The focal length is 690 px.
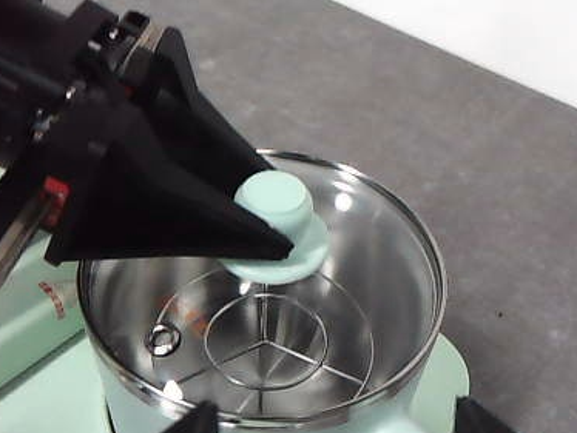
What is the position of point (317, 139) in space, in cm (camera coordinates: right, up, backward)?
(2.5, 6.8, -61.8)

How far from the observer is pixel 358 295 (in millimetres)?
343

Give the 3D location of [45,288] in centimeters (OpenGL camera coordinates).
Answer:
(-12.1, -3.7, -35.7)

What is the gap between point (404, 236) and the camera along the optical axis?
0.326 metres

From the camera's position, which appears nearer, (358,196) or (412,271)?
(412,271)

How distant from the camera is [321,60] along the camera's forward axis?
28.15 inches

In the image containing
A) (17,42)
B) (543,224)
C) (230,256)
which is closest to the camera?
(17,42)

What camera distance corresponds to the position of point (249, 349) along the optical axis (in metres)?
0.343

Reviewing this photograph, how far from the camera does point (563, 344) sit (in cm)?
46.5

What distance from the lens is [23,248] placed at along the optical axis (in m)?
0.229

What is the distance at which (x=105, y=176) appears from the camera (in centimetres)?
22.6

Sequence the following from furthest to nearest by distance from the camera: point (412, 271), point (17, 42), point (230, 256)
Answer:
1. point (412, 271)
2. point (230, 256)
3. point (17, 42)

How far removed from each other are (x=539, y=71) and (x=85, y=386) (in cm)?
54.2

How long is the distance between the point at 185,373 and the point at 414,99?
43.0 centimetres

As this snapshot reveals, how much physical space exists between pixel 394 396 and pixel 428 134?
401 millimetres

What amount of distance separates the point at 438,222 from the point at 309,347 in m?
0.234

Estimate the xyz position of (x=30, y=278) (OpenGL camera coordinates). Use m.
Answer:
(-0.128, -0.031, -0.355)

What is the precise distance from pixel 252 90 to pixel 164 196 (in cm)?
44.1

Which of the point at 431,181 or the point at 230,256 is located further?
the point at 431,181

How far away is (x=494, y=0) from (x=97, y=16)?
53.9cm

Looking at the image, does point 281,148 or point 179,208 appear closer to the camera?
point 179,208

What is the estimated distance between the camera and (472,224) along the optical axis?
550mm

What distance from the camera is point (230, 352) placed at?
1.147ft
